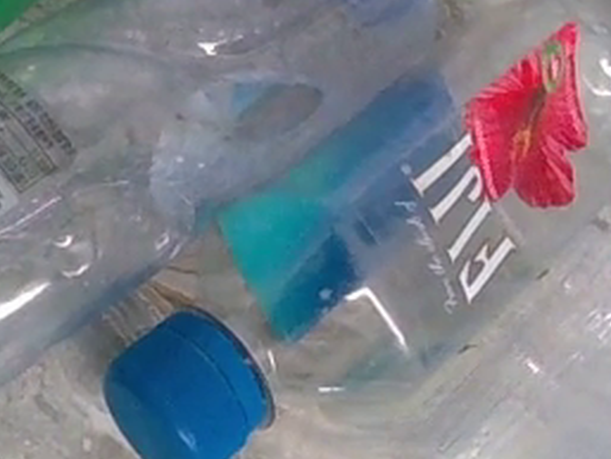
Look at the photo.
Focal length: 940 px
Between the surface at (431, 151) and the surface at (105, 89), the greater distance from the camera belongs to the surface at (431, 151).
When the surface at (227, 253) and the surface at (234, 379) are compared by camera distance, the farther is the surface at (227, 253).
Of the surface at (48, 48) and the surface at (386, 127), the one with the larger depth is the surface at (386, 127).
The camera depth at the surface at (319, 429) is 25.6 cm.
